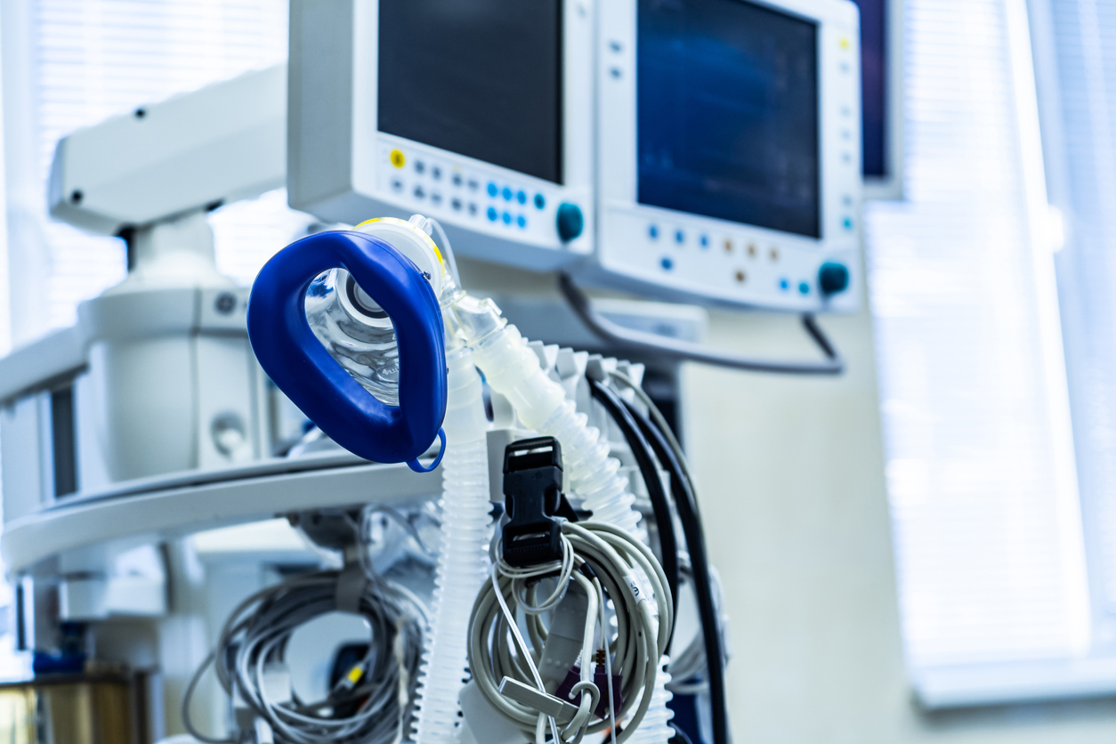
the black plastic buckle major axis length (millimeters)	65
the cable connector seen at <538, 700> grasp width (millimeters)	10
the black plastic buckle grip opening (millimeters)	33
